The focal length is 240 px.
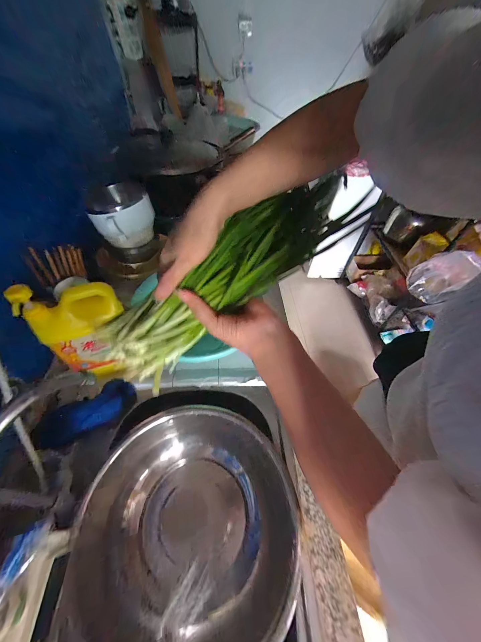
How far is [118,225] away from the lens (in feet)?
1.779

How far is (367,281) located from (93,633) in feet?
5.899

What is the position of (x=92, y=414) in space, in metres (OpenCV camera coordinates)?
(-0.279, 0.176, 0.456)

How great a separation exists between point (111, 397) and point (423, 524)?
1.629 ft

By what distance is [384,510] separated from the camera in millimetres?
170

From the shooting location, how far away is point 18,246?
480 mm

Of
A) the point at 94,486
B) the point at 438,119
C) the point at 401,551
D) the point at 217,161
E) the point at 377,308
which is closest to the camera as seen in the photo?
the point at 401,551

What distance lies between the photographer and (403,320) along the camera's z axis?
1334 millimetres

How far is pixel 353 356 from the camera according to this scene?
5.148ft

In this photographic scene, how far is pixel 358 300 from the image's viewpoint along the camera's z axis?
156.2cm

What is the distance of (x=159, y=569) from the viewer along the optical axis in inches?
16.52

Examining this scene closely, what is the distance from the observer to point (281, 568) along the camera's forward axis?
0.360 m

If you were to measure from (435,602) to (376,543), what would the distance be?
3.6 centimetres

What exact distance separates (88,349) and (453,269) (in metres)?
1.274

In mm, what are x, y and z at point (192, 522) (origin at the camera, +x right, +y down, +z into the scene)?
(-96, 404, 487)

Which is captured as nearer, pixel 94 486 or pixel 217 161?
pixel 94 486

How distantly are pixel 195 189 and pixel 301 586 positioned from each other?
893mm

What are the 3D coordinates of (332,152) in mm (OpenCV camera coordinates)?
(110, -201, 290)

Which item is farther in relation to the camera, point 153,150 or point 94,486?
point 153,150

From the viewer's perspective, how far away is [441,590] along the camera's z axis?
127 millimetres

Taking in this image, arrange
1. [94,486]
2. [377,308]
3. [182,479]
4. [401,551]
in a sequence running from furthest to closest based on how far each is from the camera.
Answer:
[377,308]
[182,479]
[94,486]
[401,551]

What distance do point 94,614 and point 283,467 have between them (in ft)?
1.114
